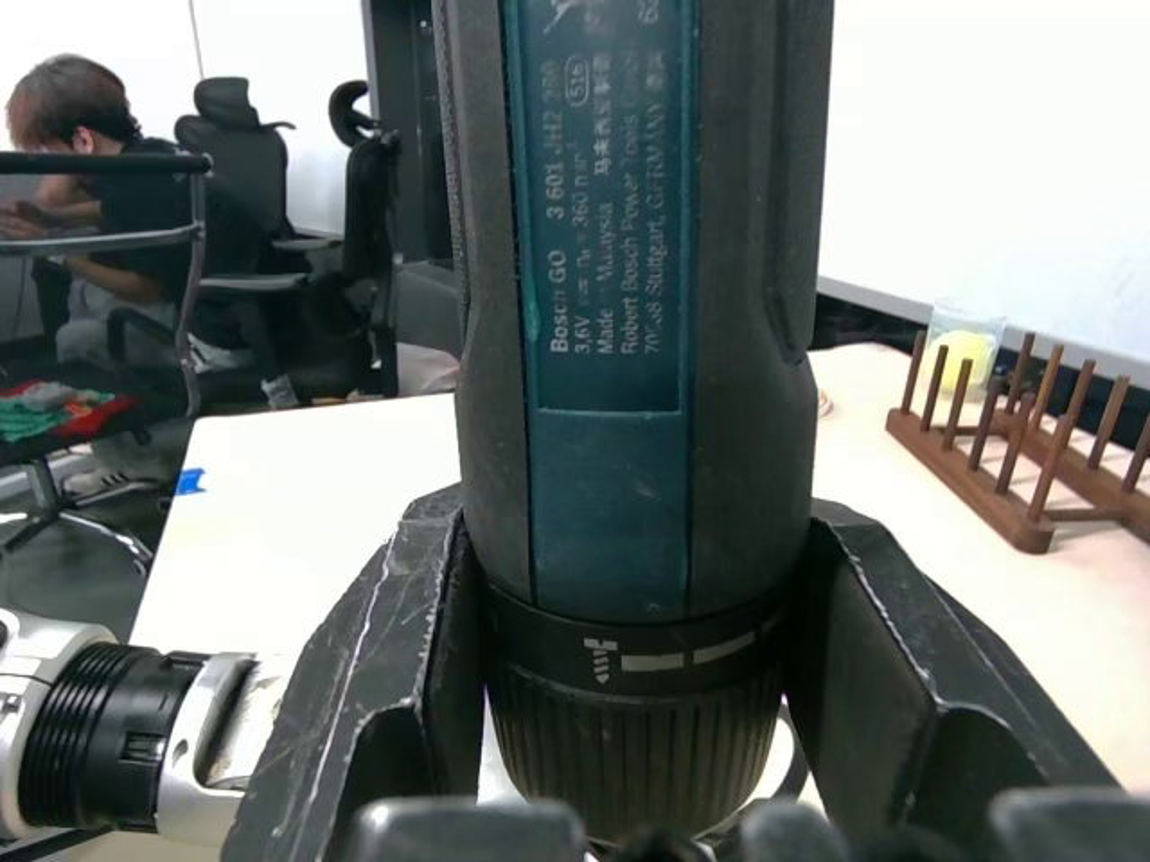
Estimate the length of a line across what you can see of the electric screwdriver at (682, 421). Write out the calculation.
Physical size ~ 3.4 cm
Edge pixels: (459, 421), (814, 421)
Size in pixels = 814 - 459 = 355 px
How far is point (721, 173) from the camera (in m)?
0.058
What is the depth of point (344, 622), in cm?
6.3
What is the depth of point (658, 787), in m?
0.074
